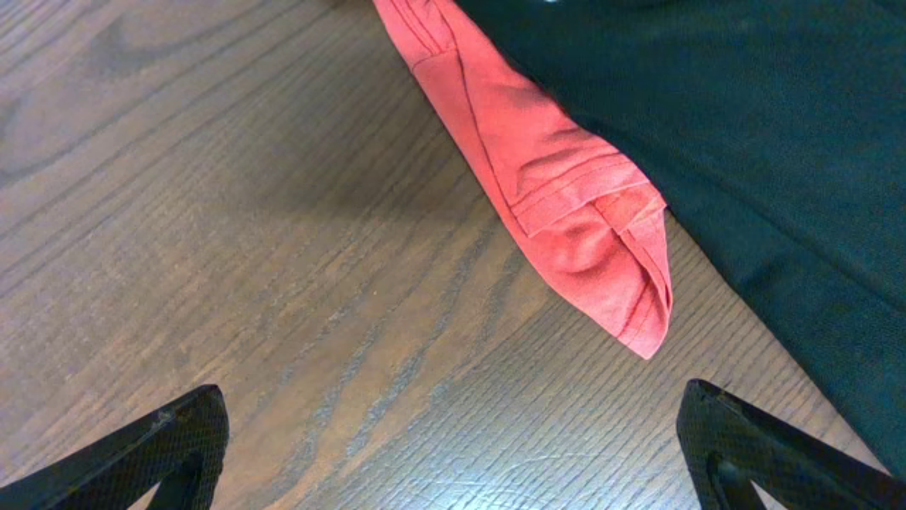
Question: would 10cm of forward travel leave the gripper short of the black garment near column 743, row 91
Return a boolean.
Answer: True

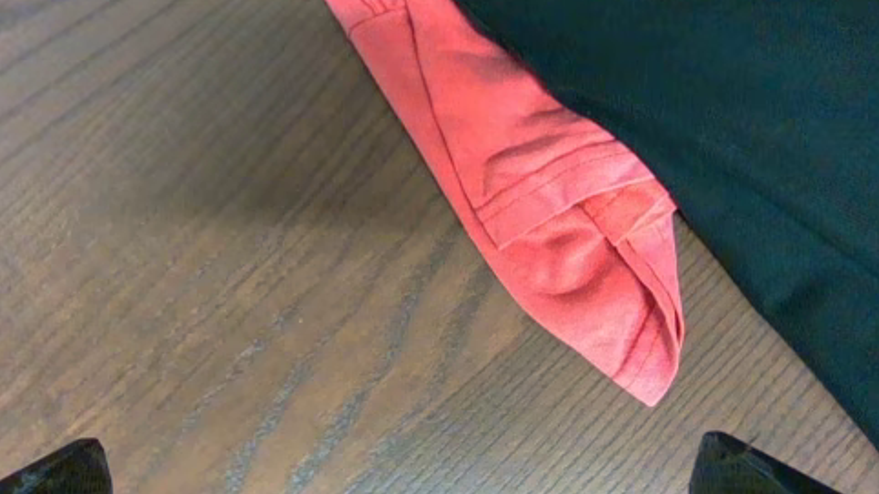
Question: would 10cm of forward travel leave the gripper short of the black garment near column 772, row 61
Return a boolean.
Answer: True

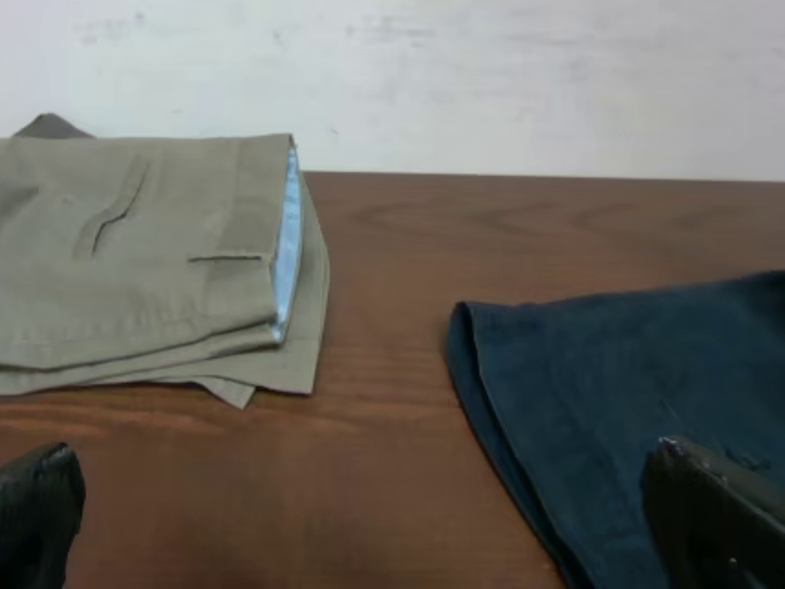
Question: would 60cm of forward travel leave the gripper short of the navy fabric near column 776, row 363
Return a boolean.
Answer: False

